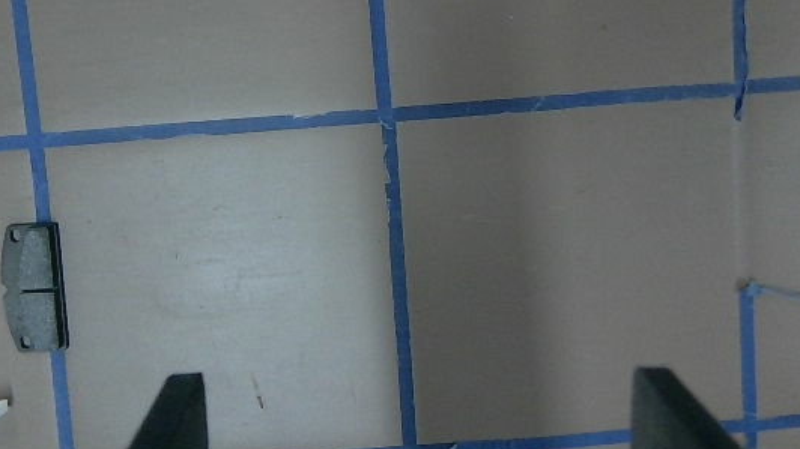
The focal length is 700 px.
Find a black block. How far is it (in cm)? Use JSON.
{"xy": [32, 287], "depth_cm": 47.2}
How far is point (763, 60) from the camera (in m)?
0.473
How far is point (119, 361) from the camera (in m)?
0.486
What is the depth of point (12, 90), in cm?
47.2
